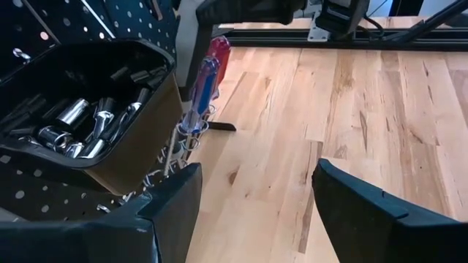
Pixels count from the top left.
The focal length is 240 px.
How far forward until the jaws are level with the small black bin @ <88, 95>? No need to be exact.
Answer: Approximately 11 cm
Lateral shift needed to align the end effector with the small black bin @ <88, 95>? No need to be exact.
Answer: 14 cm left
